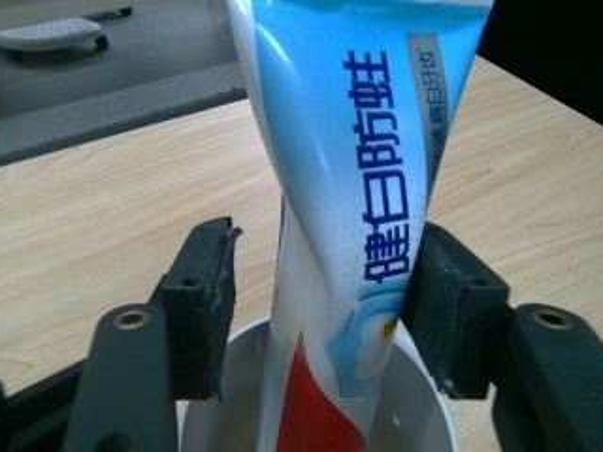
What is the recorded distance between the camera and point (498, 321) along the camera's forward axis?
0.239ft

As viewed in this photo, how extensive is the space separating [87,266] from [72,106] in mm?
1463

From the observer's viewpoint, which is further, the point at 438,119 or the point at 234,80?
the point at 234,80

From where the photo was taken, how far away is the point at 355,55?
6.4 centimetres

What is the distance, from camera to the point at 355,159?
65 mm

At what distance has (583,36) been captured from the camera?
109.2cm

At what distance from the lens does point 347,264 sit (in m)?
0.068

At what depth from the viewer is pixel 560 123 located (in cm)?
39.4

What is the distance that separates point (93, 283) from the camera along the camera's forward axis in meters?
0.249

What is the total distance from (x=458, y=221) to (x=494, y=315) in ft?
0.801

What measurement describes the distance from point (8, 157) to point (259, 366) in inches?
58.49

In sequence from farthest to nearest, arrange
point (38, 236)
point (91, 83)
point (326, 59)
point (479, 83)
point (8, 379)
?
point (91, 83)
point (479, 83)
point (38, 236)
point (8, 379)
point (326, 59)

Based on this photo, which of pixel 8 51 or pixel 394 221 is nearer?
pixel 394 221

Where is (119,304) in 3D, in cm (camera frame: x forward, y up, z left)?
(24.1, -4.8, 11.1)

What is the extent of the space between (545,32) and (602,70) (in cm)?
18.0

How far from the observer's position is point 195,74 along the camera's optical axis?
1634mm

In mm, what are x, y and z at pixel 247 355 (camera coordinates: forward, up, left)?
(131, -42, 18)
